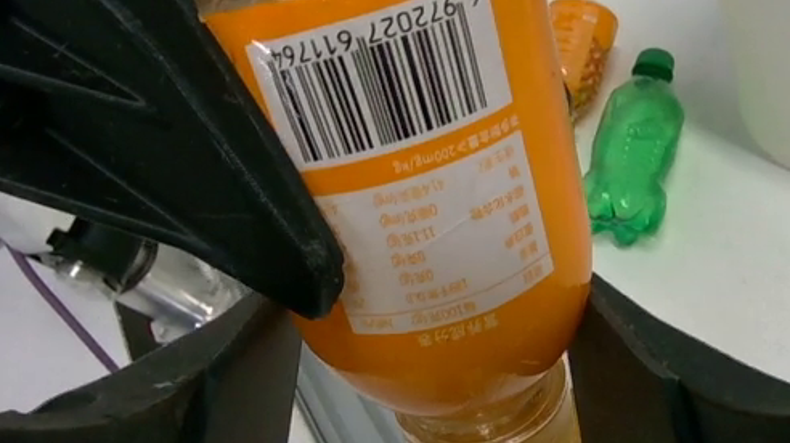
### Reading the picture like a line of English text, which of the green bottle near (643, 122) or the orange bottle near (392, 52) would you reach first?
the orange bottle

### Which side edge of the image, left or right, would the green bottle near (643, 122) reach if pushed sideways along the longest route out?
left

